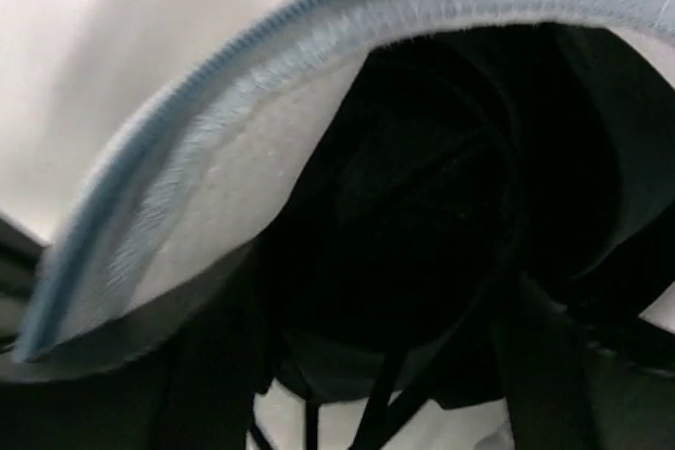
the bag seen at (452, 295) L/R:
Right
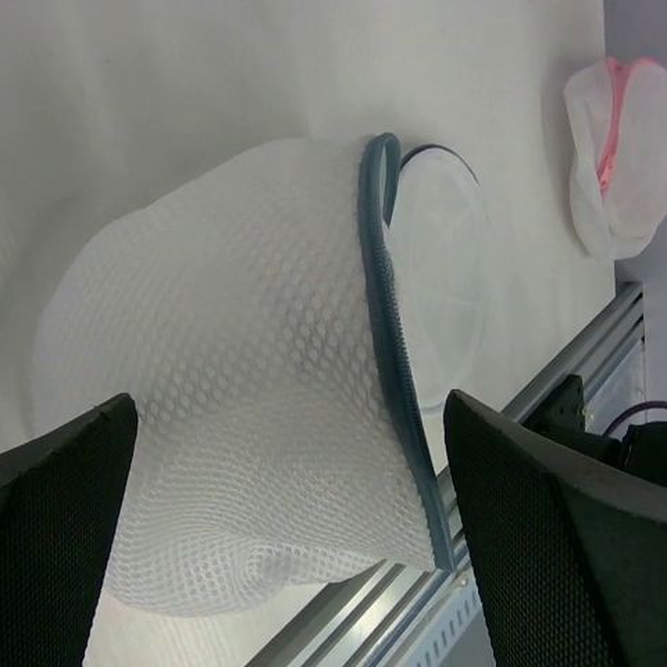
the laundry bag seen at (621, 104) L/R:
Right
